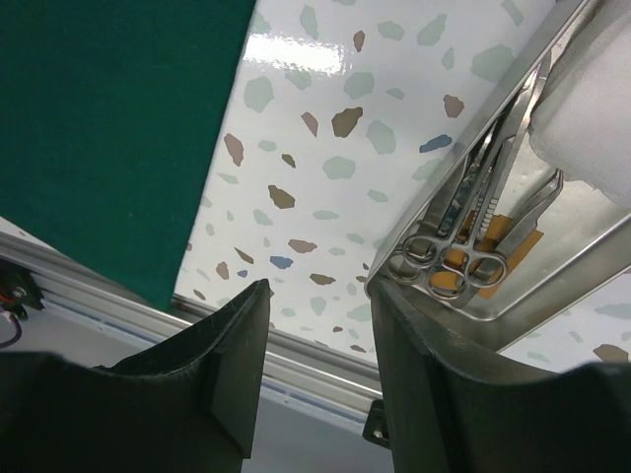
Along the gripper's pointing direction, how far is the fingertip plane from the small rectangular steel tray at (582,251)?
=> Close to 4.0 cm.
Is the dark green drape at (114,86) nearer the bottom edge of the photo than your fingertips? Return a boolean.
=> False.
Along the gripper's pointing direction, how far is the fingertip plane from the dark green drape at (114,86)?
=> Close to 13.9 cm.
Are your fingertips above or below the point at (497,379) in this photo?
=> In the photo, the fingertips are above the point at (497,379).
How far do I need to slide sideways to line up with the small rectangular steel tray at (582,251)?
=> About 13.4 cm right, I think.
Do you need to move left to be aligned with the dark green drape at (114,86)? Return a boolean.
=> true
